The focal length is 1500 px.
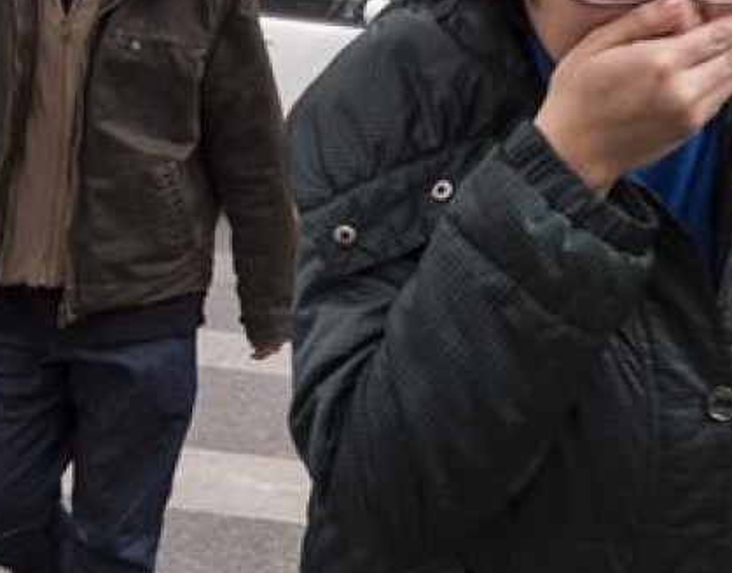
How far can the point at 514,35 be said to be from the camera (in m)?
1.27

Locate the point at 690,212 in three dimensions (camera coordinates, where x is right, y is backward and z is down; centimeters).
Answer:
(28, -133, -6)

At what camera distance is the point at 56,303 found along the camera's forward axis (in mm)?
2686

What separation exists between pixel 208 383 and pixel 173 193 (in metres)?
2.75

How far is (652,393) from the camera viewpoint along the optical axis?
122 cm

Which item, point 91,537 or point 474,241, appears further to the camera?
point 91,537

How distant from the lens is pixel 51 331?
2.70 meters

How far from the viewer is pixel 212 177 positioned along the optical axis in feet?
9.41

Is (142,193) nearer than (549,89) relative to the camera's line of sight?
No

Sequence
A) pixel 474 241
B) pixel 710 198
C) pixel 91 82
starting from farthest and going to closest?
pixel 91 82 → pixel 710 198 → pixel 474 241

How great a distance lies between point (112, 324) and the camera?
2693 millimetres

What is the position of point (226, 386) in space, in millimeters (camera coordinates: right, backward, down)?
(-502, -5379, 360)

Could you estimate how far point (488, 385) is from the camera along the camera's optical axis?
111cm

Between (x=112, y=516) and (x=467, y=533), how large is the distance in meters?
1.64

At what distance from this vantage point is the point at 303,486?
4428 millimetres

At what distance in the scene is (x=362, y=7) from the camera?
27.7 feet

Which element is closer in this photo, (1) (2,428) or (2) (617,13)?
(2) (617,13)

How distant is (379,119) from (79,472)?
1660 mm

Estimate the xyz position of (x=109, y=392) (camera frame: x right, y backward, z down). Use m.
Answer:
(-0.46, -2.70, 0.19)

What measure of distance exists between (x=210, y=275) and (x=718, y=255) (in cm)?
169

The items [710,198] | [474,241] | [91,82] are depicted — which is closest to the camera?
[474,241]

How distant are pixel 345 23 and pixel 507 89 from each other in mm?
7326

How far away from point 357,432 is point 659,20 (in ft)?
1.27
